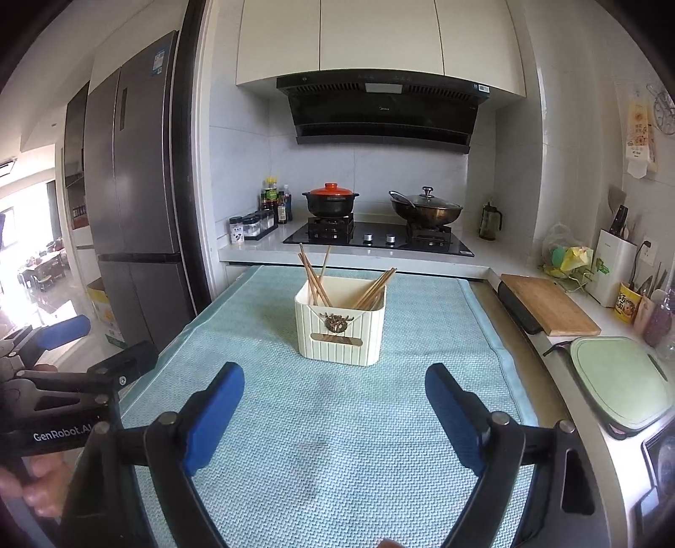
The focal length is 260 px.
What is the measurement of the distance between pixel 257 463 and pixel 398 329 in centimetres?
42.4

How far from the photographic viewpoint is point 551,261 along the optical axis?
718 millimetres

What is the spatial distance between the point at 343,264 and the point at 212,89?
86.5cm

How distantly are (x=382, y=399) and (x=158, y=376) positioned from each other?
443mm

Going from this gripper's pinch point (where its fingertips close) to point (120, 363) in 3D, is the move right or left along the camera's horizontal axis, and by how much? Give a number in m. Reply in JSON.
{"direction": "left", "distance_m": 0.113}

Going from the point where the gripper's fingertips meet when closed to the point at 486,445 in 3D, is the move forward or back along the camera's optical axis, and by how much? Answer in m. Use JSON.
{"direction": "back", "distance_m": 0.066}

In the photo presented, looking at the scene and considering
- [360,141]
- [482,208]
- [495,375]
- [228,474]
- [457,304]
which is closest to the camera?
[228,474]

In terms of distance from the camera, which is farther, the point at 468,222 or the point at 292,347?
the point at 468,222

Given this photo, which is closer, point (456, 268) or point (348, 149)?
point (456, 268)

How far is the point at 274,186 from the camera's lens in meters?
1.31

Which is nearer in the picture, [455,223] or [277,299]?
[277,299]

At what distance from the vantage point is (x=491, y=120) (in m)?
0.98

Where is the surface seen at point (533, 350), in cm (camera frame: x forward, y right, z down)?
(48.3, 48.8, 14.3)

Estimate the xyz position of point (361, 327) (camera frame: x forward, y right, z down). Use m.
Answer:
(0.445, 0.049, 0.063)

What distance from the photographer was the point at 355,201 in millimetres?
1346

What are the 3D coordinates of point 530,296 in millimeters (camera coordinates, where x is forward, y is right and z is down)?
(555, 534, 12)

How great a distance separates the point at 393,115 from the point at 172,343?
123.3 cm

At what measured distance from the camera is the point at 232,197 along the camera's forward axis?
1008 mm

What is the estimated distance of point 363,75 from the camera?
2.458ft

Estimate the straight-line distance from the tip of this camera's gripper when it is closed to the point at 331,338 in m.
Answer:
0.34

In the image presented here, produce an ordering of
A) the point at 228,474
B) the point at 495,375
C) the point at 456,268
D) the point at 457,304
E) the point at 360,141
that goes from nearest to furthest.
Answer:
the point at 228,474 → the point at 495,375 → the point at 457,304 → the point at 456,268 → the point at 360,141

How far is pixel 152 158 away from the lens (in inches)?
30.13

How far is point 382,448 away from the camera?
32.3cm

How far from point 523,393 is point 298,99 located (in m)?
1.35

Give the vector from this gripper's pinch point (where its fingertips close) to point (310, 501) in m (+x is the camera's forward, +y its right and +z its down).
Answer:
(0.117, -0.030, 0.227)

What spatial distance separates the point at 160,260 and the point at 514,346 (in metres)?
1.34

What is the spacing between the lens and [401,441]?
1.087ft
